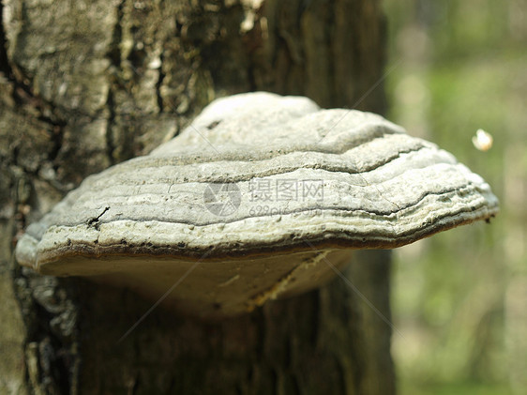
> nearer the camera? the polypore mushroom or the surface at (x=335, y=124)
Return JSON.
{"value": "polypore mushroom"}
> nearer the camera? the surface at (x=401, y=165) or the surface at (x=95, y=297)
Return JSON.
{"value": "surface at (x=401, y=165)"}
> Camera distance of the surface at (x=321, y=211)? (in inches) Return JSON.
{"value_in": 10.7}
